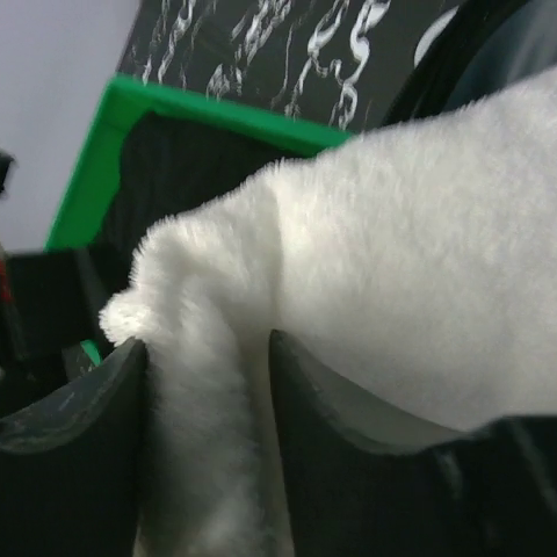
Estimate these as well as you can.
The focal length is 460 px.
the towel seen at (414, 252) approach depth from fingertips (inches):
0.5
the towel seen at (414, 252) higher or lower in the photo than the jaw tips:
higher
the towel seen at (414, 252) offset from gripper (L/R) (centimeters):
right: 6.1
